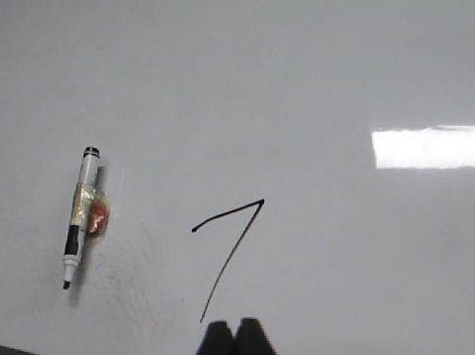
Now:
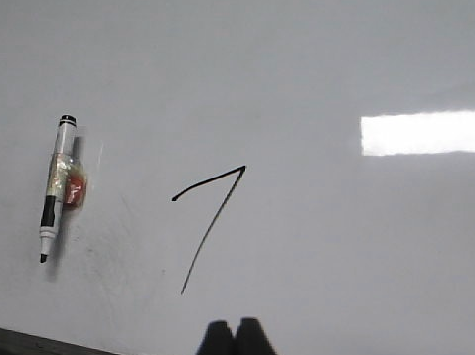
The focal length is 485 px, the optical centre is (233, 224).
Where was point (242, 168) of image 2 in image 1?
[261, 201]
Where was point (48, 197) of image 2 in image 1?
[72, 227]
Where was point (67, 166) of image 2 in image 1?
[90, 196]
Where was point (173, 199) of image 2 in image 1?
[193, 230]
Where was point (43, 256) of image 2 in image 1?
[66, 283]
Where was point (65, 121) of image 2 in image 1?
[89, 153]
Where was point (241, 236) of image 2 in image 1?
[259, 268]
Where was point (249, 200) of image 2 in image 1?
[267, 233]
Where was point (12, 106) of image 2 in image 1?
[37, 135]
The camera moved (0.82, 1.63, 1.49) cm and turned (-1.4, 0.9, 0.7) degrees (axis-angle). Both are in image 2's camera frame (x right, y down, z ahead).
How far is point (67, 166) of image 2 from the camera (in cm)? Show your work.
In image 1: (90, 196)
Lens distortion: small
Corrected for the turn = (90, 196) rotated by (1.4, -0.9, -0.7) degrees = (81, 186)
Shift in y = 186 − 166 = 20 px
Pixels from centre = 186 − 224 = -38 px
Depth = (focal length × move down − pixels from centre × move ahead) / shift = (485 × 1.63 − (-38) × 1.49) / 20 = (790.55 − (-56.62)) / 20 = 847.17 / 20 = 42.4 cm
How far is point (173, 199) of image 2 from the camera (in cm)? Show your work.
In image 1: (193, 230)
Lens distortion: small
Corrected for the turn = (193, 230) rotated by (1.4, -0.9, -0.7) degrees = (185, 219)
Shift in y = 219 − 199 = 20 px
Pixels from centre = 219 − 224 = -5 px
Depth = (focal length × move down − pixels from centre × move ahead) / shift = (485 × 1.63 − (-5) × 1.49) / 20 = (790.55 − (-7.45)) / 20 = 798 / 20 = 39.9 cm
